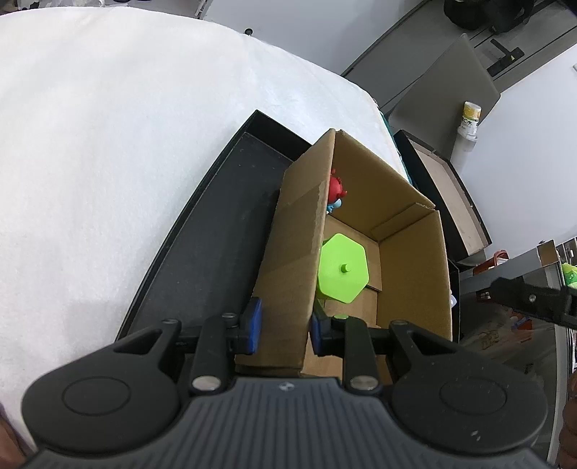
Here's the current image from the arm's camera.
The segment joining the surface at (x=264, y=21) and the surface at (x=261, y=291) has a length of 150.1 cm.
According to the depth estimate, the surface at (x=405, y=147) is 58.6 cm from the camera.
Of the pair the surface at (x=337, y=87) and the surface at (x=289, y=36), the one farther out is the surface at (x=289, y=36).
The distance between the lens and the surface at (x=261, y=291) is 18.0 cm.
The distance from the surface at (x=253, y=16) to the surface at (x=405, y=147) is 114.3 cm.
